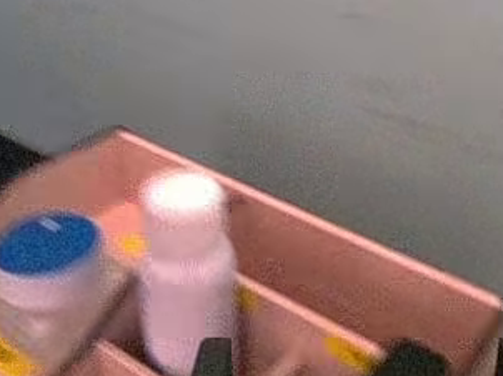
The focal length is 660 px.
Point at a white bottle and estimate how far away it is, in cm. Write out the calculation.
Pixel: (189, 272)
Edges: (140, 279), (235, 279)
Size in pixels = 235 - 140 = 95 px
True size ~ 4.2 cm
Distance = focal length * true size / size in pixels = 660 * 4.2 / 95 = 29.2 cm
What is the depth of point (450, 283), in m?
0.32
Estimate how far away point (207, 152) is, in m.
0.53
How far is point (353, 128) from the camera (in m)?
0.44
